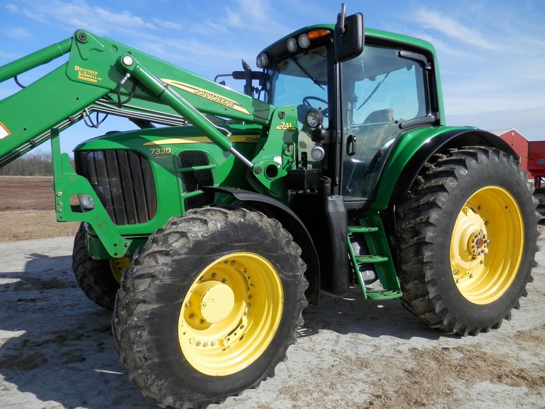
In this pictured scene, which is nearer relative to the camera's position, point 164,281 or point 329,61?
point 164,281

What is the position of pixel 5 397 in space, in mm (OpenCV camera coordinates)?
(-1629, 1177, 2604)

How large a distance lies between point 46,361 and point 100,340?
0.45m

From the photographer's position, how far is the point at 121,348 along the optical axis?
2.24m

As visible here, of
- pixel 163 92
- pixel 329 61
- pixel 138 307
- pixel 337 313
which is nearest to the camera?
pixel 138 307

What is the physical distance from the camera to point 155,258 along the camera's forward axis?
234cm

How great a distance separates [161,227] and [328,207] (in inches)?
51.3

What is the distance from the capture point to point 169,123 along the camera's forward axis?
3744mm

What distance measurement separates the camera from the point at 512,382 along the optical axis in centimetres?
279

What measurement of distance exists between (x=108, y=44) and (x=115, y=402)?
2.26 metres

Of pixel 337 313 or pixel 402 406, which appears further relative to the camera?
pixel 337 313

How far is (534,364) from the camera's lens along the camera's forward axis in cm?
304

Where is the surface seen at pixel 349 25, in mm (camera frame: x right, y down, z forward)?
(510, -1181, 2811)

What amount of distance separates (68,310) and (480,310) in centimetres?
385

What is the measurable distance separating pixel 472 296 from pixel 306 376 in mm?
1813

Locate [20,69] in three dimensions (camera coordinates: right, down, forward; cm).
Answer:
(-159, -85, 269)

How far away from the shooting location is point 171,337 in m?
2.33

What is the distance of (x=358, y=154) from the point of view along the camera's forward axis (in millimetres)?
3662

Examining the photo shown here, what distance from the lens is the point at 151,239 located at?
2.43 m

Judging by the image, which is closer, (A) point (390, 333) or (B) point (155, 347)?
(B) point (155, 347)

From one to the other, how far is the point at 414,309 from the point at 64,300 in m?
3.58

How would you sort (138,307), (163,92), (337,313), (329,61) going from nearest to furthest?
(138,307) → (163,92) → (329,61) → (337,313)

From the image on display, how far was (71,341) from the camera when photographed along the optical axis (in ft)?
11.4
